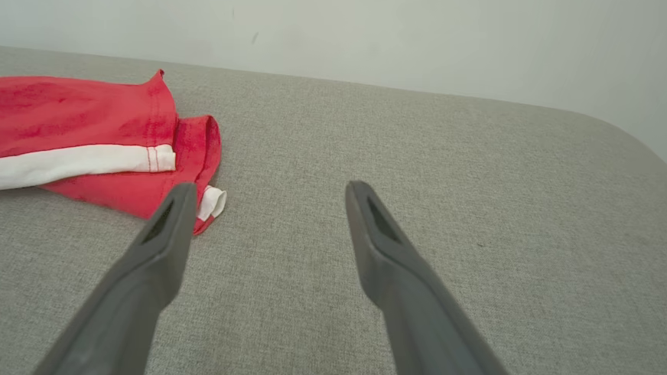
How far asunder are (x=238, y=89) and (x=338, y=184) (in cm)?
17.1

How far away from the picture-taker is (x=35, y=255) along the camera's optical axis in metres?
0.193

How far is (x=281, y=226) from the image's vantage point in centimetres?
23.7

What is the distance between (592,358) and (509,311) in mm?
42

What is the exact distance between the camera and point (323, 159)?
294 mm

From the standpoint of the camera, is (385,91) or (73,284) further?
(385,91)

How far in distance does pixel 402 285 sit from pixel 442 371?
0.059 feet

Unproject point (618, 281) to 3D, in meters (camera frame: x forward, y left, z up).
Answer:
(0.255, -0.174, -0.057)

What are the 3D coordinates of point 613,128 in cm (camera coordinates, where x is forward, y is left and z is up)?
(46.4, -32.1, 6.8)

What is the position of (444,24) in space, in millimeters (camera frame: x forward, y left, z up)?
(527, -154, 227)

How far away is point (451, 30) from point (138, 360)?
1.857ft

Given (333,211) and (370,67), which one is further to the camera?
(370,67)

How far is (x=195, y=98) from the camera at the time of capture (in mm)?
341

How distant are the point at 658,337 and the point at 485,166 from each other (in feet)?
0.486

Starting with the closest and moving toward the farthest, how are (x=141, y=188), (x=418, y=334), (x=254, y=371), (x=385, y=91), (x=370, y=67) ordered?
(x=418, y=334) → (x=254, y=371) → (x=141, y=188) → (x=385, y=91) → (x=370, y=67)

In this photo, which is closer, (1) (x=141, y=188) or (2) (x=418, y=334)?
(2) (x=418, y=334)

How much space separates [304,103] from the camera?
1.204 ft

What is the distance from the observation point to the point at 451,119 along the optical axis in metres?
0.389

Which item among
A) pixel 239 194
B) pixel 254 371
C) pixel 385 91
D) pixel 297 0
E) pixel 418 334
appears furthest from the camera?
pixel 297 0

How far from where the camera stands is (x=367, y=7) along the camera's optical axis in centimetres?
51.0

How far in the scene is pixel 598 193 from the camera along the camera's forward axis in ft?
1.072

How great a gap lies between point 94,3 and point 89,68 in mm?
212

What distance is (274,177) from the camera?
0.877 feet
